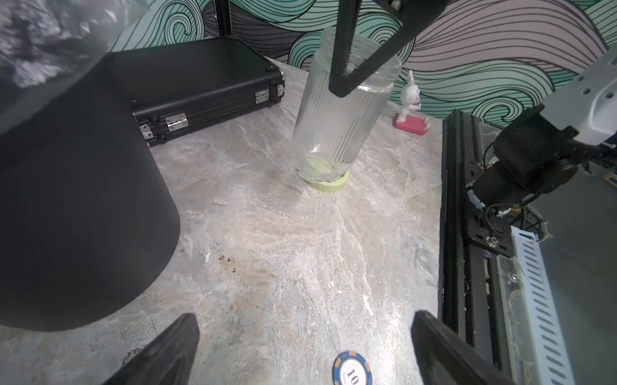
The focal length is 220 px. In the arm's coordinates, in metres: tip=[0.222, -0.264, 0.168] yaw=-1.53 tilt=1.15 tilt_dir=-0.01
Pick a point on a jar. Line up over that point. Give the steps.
Jar: pixel (335, 122)
Spot straight below the gripper: (288, 356)
Offset right in the picture ≈ 0.031 m
Offset up in the picture ≈ 0.159 m
Picture right, in the arm's axes = (cos(yaw), sin(yaw)) = (cos(-1.53), sin(-1.53)) = (0.041, -0.999)
Picture up, in the arm's axes = (-sin(yaw), cos(yaw)) = (0.999, 0.041)
Move = offset right × picture right + offset up × picture up = 0.031 × (0.041, -0.999) + 0.159 × (0.999, 0.041) = (0.160, -0.024) m
Target = tip + move = (0.222, -0.264) + (0.160, -0.024) = (0.382, -0.288) m
Length of the move = √(0.160² + (-0.024)²) = 0.162 m
Lined up before the move (within 0.02 m)? 0.162 ≥ 0.02, so no
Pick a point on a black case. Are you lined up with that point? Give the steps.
Black case: pixel (187, 86)
Spot straight below the gripper: (288, 356)
Offset right in the picture ≈ -0.196 m
Offset up in the picture ≈ 0.364 m
Picture right, in the arm's axes = (cos(yaw), sin(yaw)) = (cos(-1.53), sin(-1.53)) = (0.041, -0.999)
Picture up, in the arm's axes = (-sin(yaw), cos(yaw)) = (0.999, 0.041)
Move = offset right × picture right + offset up × picture up = -0.196 × (0.041, -0.999) + 0.364 × (0.999, 0.041) = (0.356, 0.211) m
Target = tip + move = (0.222, -0.264) + (0.356, 0.211) = (0.578, -0.053) m
Length of the move = √(0.356² + 0.211²) = 0.414 m
Lined up (within 0.02 m)? 0.414 ≥ 0.02, so no
